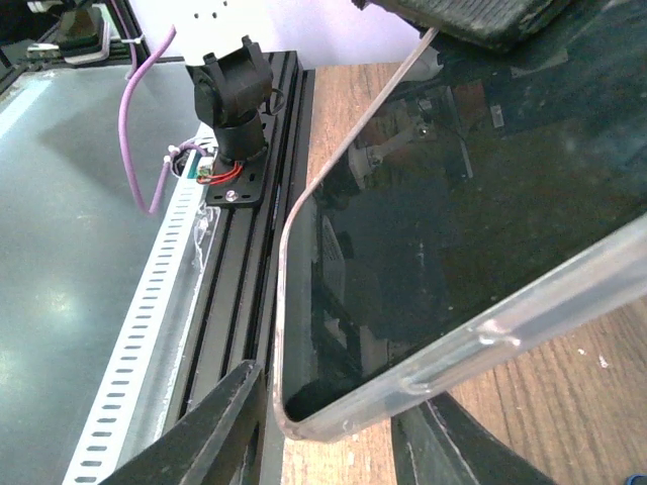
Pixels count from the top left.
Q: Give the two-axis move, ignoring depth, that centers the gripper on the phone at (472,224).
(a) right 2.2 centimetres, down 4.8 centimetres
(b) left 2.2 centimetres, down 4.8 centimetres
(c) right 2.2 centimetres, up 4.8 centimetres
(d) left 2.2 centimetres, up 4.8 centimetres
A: c
